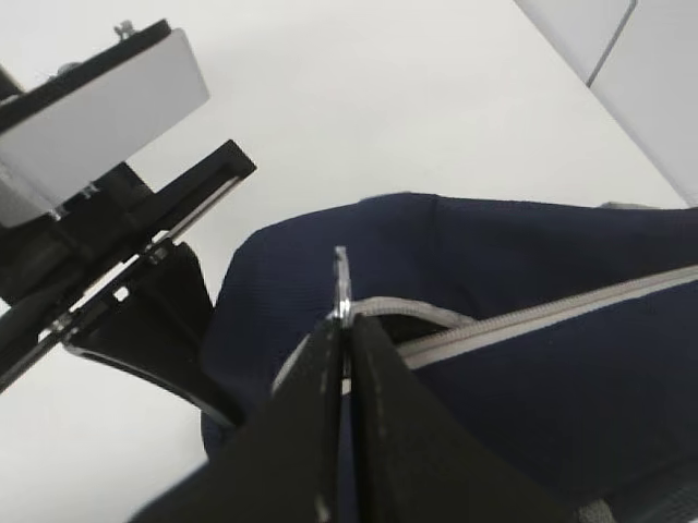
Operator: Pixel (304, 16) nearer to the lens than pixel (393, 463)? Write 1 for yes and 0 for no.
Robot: 0
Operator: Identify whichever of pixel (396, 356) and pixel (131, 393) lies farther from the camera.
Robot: pixel (131, 393)
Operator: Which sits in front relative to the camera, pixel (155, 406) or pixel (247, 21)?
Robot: pixel (155, 406)
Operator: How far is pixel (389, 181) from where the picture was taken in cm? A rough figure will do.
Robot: roughly 47 cm
